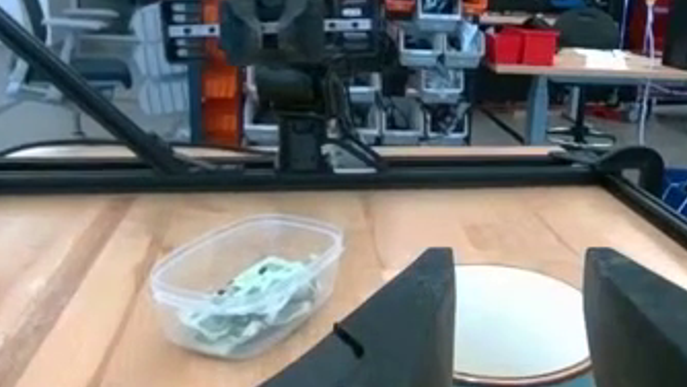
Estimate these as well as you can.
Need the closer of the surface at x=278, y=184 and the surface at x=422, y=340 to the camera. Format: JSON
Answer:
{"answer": "surface at x=422, y=340"}
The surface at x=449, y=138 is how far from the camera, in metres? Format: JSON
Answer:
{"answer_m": 2.38}
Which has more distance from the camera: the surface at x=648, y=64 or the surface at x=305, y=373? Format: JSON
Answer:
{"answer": "surface at x=648, y=64"}
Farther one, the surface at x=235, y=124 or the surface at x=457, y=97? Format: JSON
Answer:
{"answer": "surface at x=235, y=124"}
